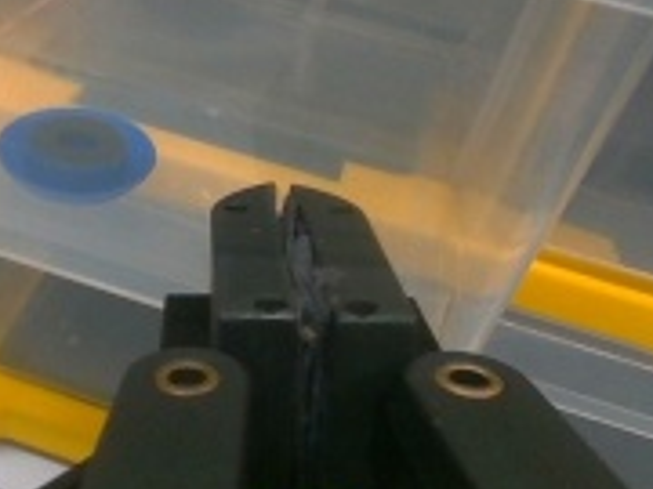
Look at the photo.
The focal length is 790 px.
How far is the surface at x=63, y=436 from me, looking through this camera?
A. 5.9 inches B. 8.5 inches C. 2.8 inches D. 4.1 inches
B

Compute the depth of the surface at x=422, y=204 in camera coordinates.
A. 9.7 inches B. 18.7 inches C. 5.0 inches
C

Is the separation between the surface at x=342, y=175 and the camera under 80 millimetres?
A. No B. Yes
A

